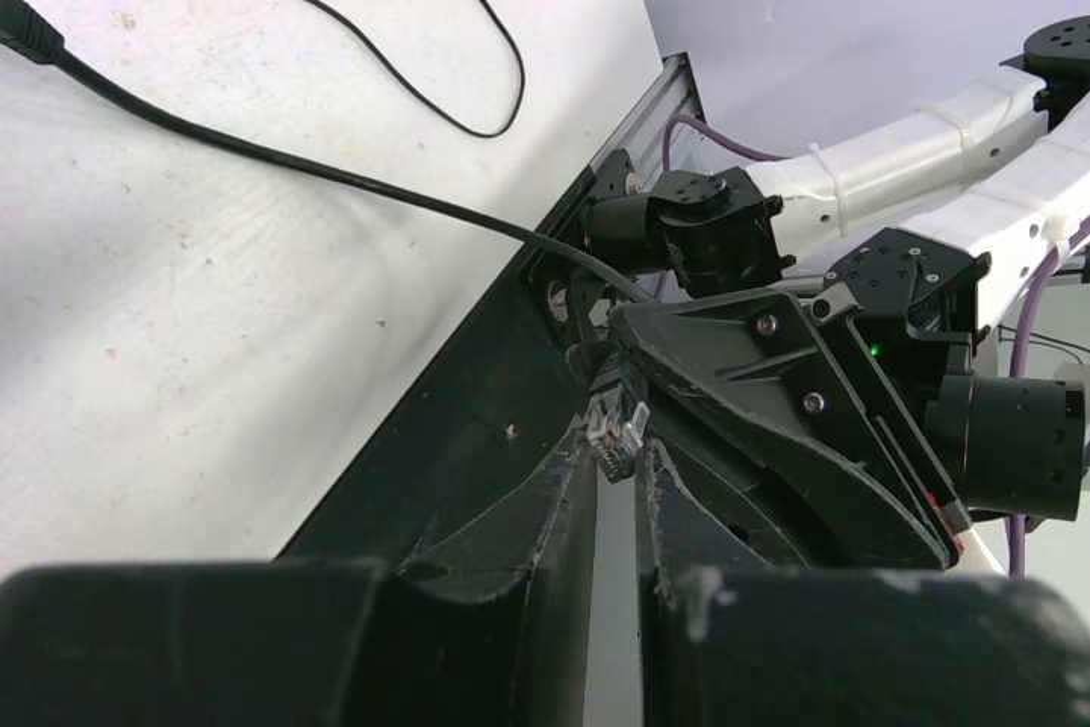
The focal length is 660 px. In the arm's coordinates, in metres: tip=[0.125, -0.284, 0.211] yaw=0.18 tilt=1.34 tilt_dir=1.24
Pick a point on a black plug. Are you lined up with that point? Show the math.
Black plug: at (41, 53)
Where the gripper would land if lowered vertically: (129, 444)
Offset right in the picture ≈ -0.040 m
Offset up in the picture ≈ 0.128 m
Picture right, in the arm's axes = (cos(yaw), sin(yaw)) = (cos(0.18), sin(0.18)) = (0.984, 0.179)
Picture up, in the arm's axes = (-sin(yaw), cos(yaw)) = (-0.179, 0.984)
Move = offset right × picture right + offset up × picture up = -0.040 × (0.984, 0.179) + 0.128 × (-0.179, 0.984) = (-0.062, 0.119) m
Target = tip + move = (0.125, -0.284) + (-0.062, 0.119) = (0.063, -0.165) m
Length of the move = √((-0.062)² + 0.119²) = 0.134 m
Lined up (within 0.02 m)? 0.134 ≥ 0.02, so no
